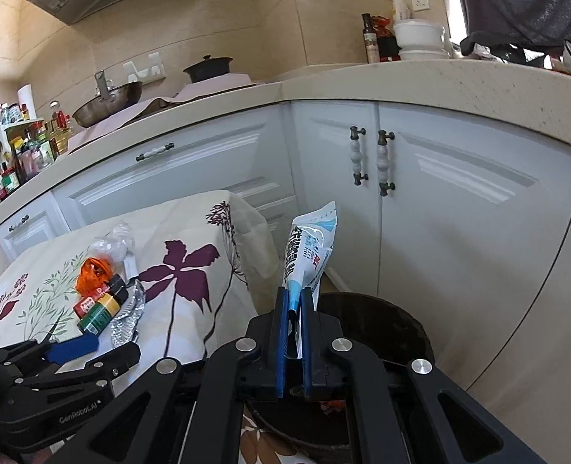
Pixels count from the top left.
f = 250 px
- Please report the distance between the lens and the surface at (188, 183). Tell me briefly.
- Close to 28.0 inches.
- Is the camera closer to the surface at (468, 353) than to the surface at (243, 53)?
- Yes.
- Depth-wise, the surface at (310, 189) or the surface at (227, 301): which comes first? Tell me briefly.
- The surface at (227, 301) sits closer.
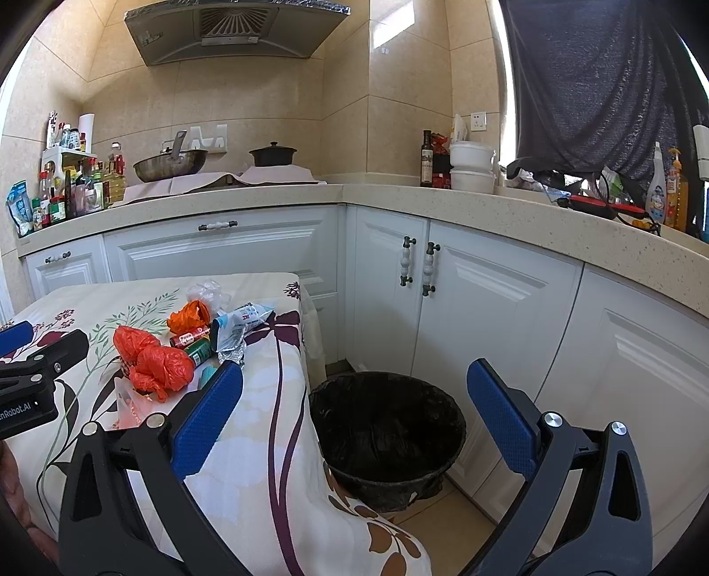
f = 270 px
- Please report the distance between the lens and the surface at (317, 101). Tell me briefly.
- Close to 47.1 inches.
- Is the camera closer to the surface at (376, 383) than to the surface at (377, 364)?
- Yes.
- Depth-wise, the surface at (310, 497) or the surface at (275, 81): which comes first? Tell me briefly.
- The surface at (310, 497) sits closer.
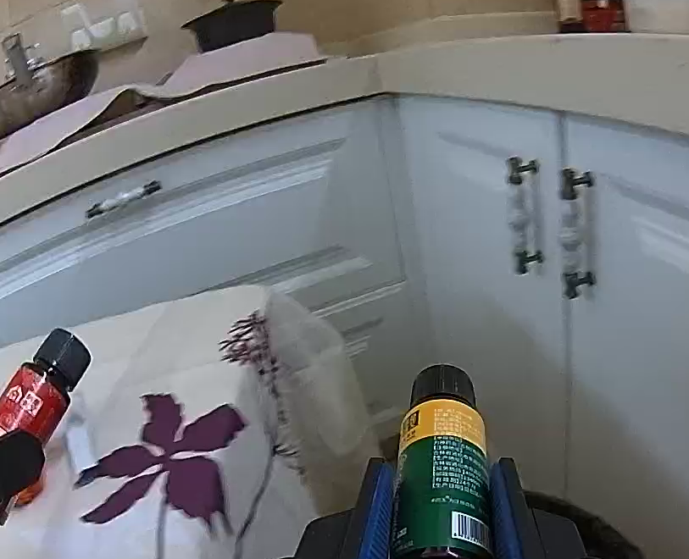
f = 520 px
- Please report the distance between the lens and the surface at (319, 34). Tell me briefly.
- Close to 47.1 inches.
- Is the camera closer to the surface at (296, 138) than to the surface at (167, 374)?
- No.
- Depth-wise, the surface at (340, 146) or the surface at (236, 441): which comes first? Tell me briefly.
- The surface at (236, 441) sits closer.
